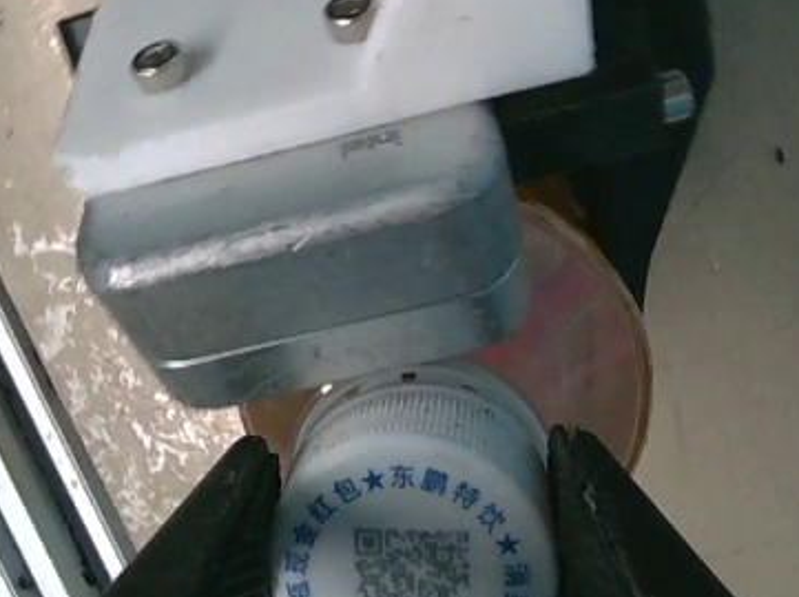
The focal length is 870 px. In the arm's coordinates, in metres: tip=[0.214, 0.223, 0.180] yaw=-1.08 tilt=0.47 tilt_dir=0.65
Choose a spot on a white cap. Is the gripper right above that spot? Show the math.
White cap: pixel (414, 551)
Going straight down, the gripper lands at: (416, 478)
Error right in the image: about 0.000 m
Error up in the image: about -0.004 m
Image right, in the arm's axes = (cos(yaw), sin(yaw)) = (cos(-1.08), sin(-1.08)) = (0.471, -0.882)
Image up, in the arm's axes = (-sin(yaw), cos(yaw)) = (0.882, 0.471)
Move = error right * image right + error up * image up = 0.000 * (0.471, -0.882) + (-0.004) * (0.882, 0.471) = (-0.004, -0.002) m
Goal = tip + move = (0.214, 0.223) + (-0.004, -0.002) = (0.210, 0.221) m
Length of the move = sqrt((-0.004)^2 + (-0.002)^2) = 0.004 m
Lined up (within 0.02 m)? 0.004 < 0.02, so yes
